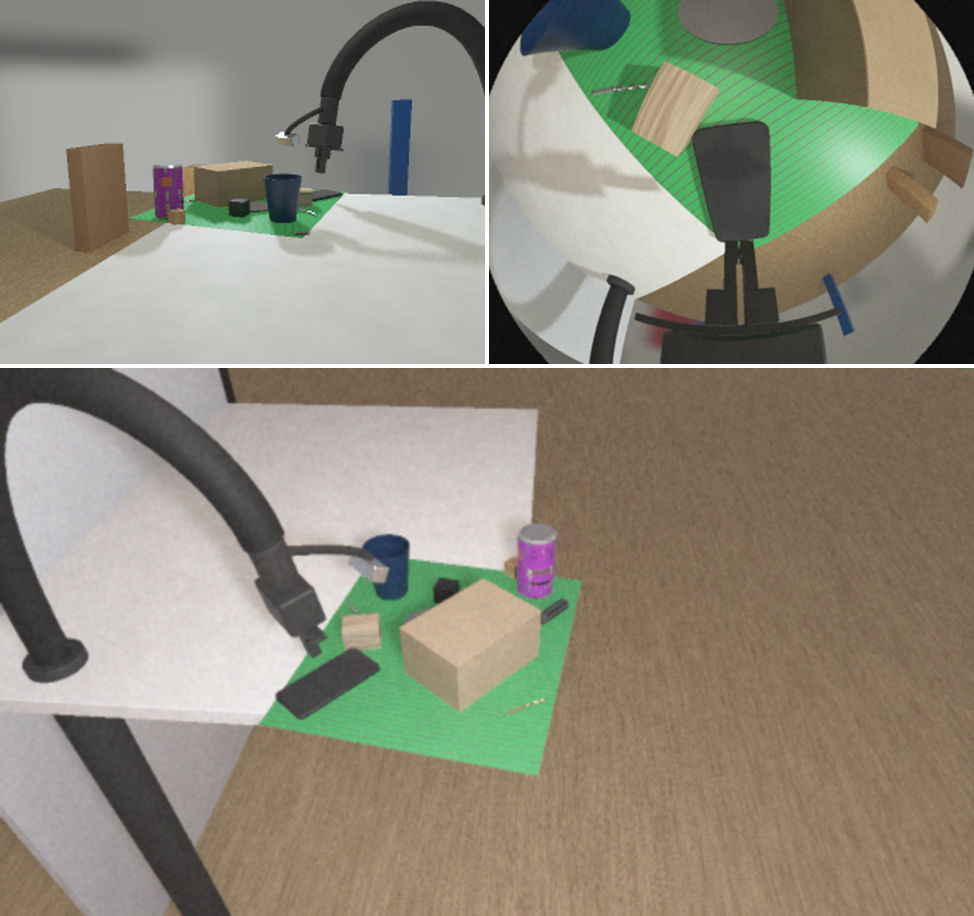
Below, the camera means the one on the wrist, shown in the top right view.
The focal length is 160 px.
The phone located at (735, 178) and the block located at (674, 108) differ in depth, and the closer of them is the block.
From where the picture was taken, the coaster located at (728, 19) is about 0.090 meters away.
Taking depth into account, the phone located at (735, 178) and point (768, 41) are 0.143 meters apart.
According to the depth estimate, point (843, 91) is 0.066 meters from the camera.
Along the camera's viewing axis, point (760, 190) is 0.171 meters out.
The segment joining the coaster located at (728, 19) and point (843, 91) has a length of 0.118 meters.
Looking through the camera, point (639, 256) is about 0.243 meters away.
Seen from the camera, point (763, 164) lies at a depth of 0.157 meters.
